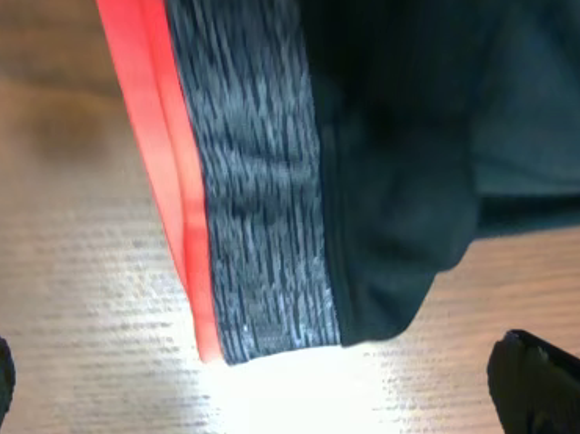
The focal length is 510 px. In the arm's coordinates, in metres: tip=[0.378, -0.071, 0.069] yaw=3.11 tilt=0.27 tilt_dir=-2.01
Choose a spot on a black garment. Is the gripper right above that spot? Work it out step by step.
Black garment: at (519, 24)
Where the gripper would land: (227, 246)
Error right in the image ≈ 0.095 m
Error up in the image ≈ 0.069 m
Image right, in the arm's axes = (cos(yaw), sin(yaw)) = (cos(3.11), sin(3.11)) = (-1.000, 0.032)
Image up, in the arm's axes = (-sin(yaw), cos(yaw)) = (-0.032, -1.000)
Move = error right × image right + error up × image up = 0.095 × (-1.000, 0.032) + 0.069 × (-0.032, -1.000) = (-0.097, -0.066) m
Goal = tip + move = (0.378, -0.071) + (-0.097, -0.066) = (0.281, -0.137) m
Distance to move = √((-0.097)² + (-0.066)²) = 0.117 m
Lined up (within 0.02 m)? 0.117 ≥ 0.02, so no
